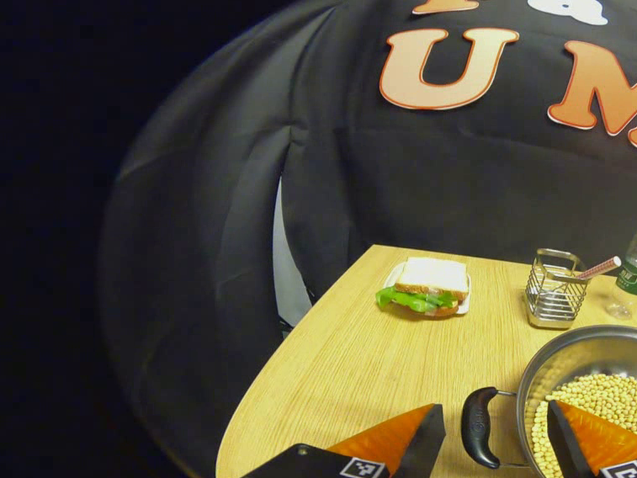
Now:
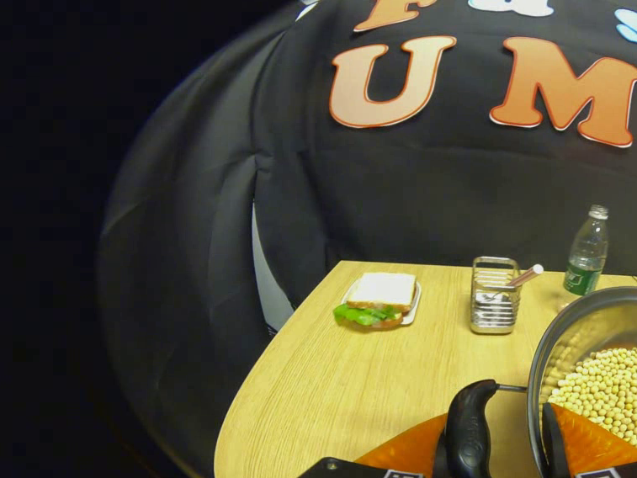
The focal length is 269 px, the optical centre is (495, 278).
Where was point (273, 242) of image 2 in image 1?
[297, 220]
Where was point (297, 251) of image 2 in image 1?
[320, 232]
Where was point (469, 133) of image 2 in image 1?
[525, 127]
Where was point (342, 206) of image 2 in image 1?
[378, 188]
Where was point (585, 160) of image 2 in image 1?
[631, 166]
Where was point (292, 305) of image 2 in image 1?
[309, 289]
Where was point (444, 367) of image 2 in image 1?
[510, 362]
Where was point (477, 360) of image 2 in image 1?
hidden
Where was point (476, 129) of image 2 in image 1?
[532, 124]
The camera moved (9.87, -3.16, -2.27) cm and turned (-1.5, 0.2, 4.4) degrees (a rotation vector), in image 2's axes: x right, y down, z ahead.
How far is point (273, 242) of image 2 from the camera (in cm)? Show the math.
In image 1: (297, 220)
Lens distortion: too large to triangulate
Depth by eye ≈ 57.6 cm
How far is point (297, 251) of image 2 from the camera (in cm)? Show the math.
In image 1: (320, 232)
Lens distortion: too large to triangulate
Depth by eye ≈ 64.8 cm
